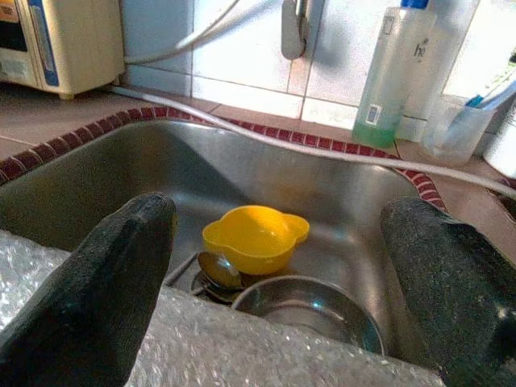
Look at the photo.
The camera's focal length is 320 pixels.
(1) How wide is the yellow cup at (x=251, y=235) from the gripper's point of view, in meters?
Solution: 0.108 m
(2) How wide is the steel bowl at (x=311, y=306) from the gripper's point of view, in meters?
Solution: 0.056 m
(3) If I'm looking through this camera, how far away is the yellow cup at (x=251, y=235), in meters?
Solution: 0.442 m
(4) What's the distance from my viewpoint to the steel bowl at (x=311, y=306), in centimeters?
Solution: 39.0 cm
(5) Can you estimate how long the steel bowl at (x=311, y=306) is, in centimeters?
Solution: 14.7 cm
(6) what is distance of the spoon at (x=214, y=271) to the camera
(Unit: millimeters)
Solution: 416 mm
